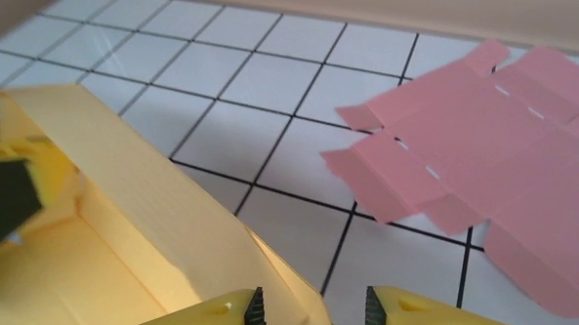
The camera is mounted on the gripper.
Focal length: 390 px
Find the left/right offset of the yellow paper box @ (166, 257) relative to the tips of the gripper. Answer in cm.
About 5.5 cm to the left, I think.
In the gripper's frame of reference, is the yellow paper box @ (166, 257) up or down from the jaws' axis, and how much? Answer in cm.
You'd move 2.2 cm down.
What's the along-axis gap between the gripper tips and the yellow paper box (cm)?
Estimated 4.5 cm.
